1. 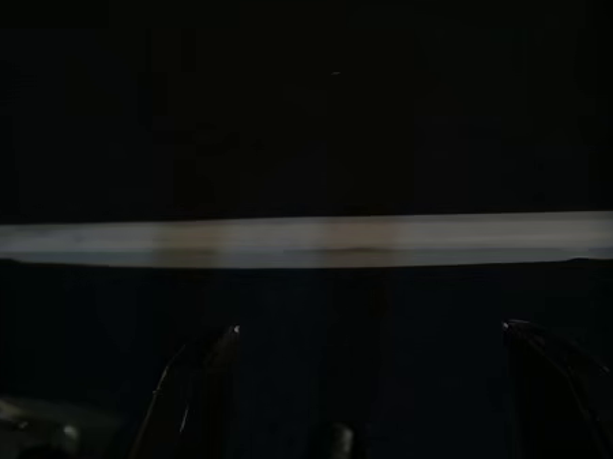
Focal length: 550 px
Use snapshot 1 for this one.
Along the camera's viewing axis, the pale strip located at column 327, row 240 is 65 cm out.
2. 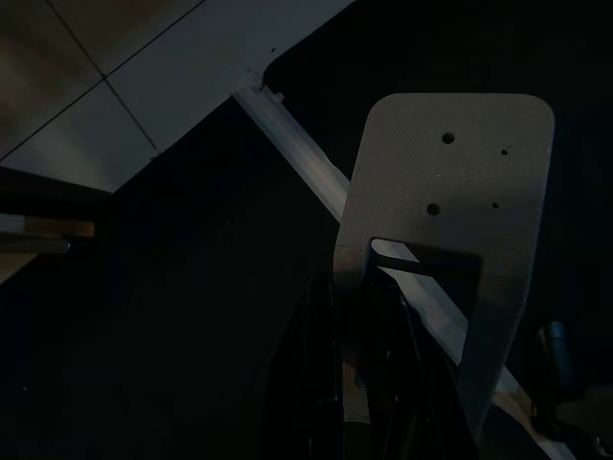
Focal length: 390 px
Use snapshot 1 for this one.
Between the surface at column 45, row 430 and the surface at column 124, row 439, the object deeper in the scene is the surface at column 45, row 430.
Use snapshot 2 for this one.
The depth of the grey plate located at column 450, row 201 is 10 cm.
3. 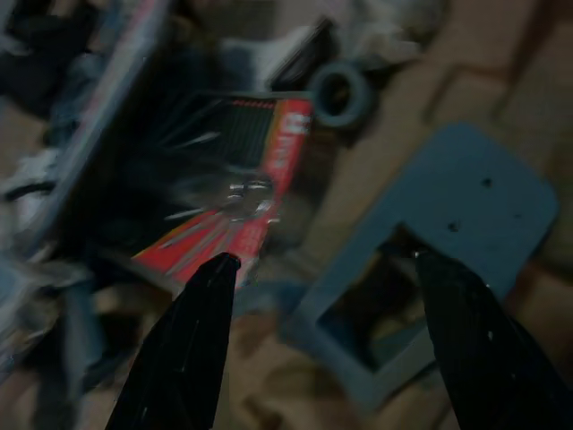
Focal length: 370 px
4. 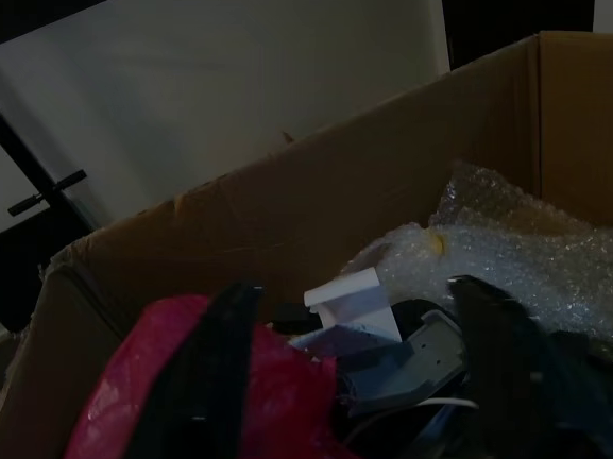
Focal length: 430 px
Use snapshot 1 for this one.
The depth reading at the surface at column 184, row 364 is 9 cm.
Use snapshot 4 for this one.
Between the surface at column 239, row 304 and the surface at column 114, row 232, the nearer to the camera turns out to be the surface at column 239, row 304.
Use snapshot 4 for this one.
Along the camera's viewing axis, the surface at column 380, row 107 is 31 cm out.
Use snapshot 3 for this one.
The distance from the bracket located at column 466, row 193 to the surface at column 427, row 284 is 4 cm.
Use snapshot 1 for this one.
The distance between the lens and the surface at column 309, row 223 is 66 cm.
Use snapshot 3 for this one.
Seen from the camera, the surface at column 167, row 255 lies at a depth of 18 cm.
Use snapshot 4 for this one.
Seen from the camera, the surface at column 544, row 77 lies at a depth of 33 cm.
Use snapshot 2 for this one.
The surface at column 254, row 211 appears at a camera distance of 69 cm.
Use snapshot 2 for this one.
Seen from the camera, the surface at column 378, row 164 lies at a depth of 11 cm.
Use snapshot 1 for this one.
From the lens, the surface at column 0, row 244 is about 72 cm away.
